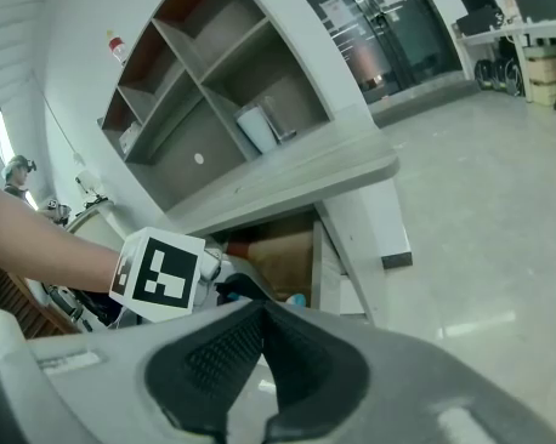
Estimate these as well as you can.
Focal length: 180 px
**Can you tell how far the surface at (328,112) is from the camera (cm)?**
37.3 cm.

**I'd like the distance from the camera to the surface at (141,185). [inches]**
30.1 in.

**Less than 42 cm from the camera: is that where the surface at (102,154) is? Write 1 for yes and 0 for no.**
0

